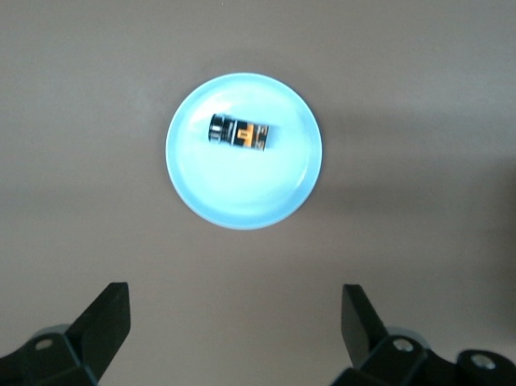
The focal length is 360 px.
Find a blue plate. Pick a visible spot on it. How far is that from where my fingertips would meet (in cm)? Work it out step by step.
Where the fingertips would meet: at (235, 303), depth ≈ 16.4 cm
Blue plate: at (242, 188), depth ≈ 44.9 cm
Forward = object depth - fingertip depth = 44.9 - 16.4 = 28.5 cm
Right of the fingertips ≈ -1.0 cm
Down from the fingertips ≈ -3.5 cm
Distance = √(forward² + right² + down²) = √(28.5² + (-1.0)² + (-3.5)²) = 28.7 cm
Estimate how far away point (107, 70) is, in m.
0.435
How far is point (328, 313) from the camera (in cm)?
47.9
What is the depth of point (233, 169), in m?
0.446
